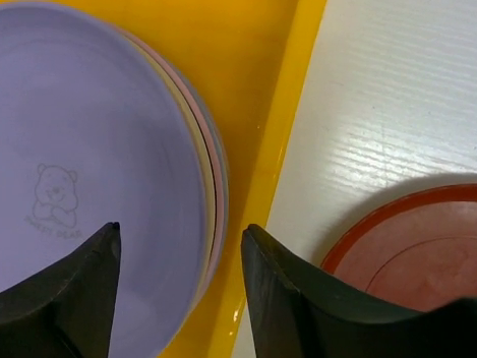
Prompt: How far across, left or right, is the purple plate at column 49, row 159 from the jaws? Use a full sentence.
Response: The arm's lateral step to align the jaws with the purple plate at column 49, row 159 is 76 millimeters to the left.

